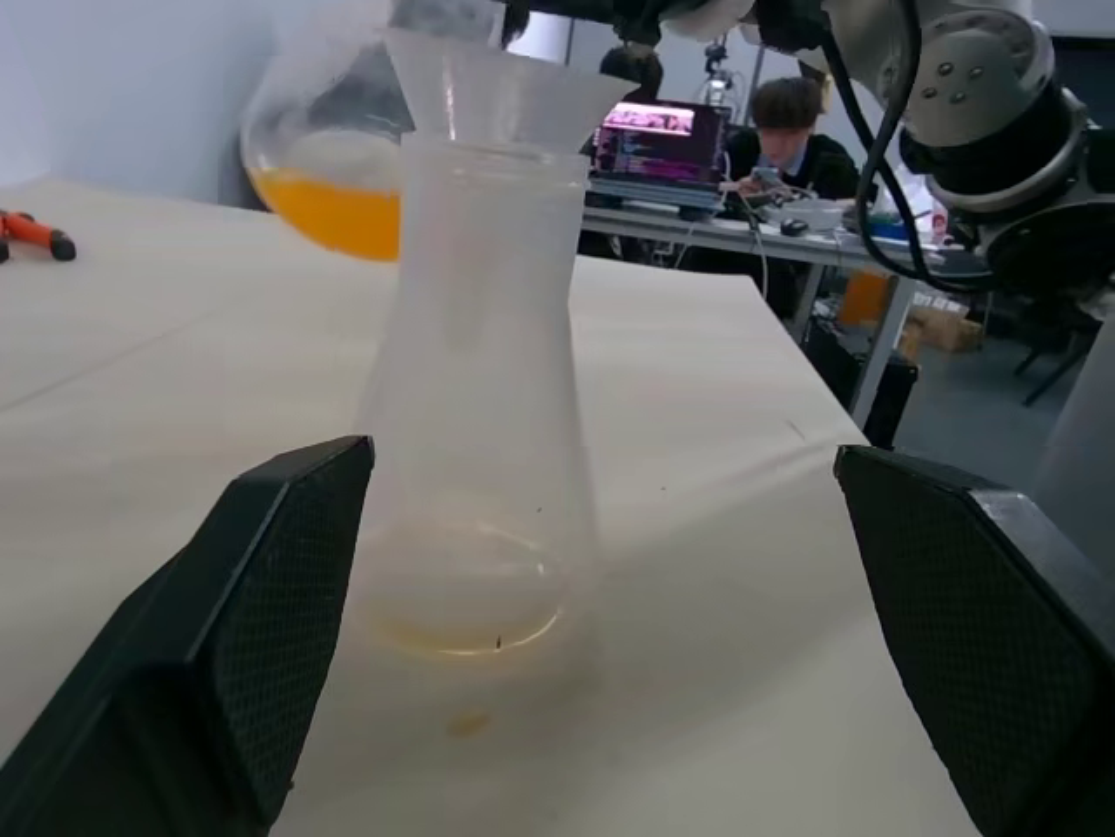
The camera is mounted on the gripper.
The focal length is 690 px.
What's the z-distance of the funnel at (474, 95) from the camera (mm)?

roughly 138 millimeters

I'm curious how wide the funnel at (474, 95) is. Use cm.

roughly 1.8 centimeters

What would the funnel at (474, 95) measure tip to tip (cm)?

roughly 4.4 centimeters

